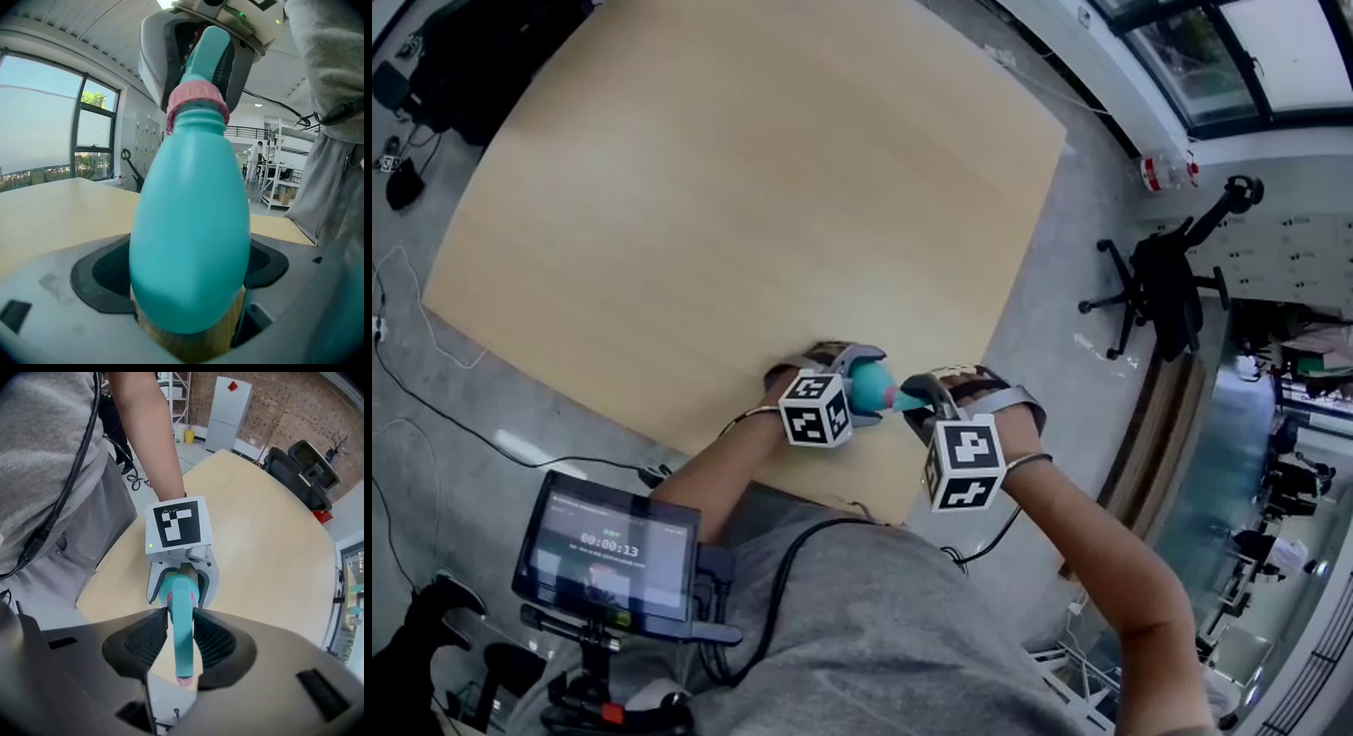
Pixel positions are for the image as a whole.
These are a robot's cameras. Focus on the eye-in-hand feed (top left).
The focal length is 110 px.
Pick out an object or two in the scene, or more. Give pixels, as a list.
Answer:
- pink collar (197, 92)

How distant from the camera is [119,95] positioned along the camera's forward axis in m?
2.07

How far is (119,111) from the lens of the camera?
2.14 meters

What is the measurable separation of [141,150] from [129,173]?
0.61 metres

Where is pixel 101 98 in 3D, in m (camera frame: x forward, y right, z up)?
(1.740, -1.846, 1.887)

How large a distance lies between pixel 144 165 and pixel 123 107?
4.944ft

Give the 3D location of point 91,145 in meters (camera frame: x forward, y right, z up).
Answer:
(1.834, -1.935, 0.781)

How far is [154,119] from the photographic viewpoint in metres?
3.24

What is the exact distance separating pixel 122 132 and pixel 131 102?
2.945ft

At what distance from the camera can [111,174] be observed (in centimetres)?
247.0

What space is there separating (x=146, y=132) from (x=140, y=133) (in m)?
0.23

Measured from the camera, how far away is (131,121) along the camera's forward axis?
203.2 cm

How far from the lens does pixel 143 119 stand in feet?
7.14

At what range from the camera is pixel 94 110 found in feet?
5.45

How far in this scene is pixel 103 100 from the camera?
5.900ft
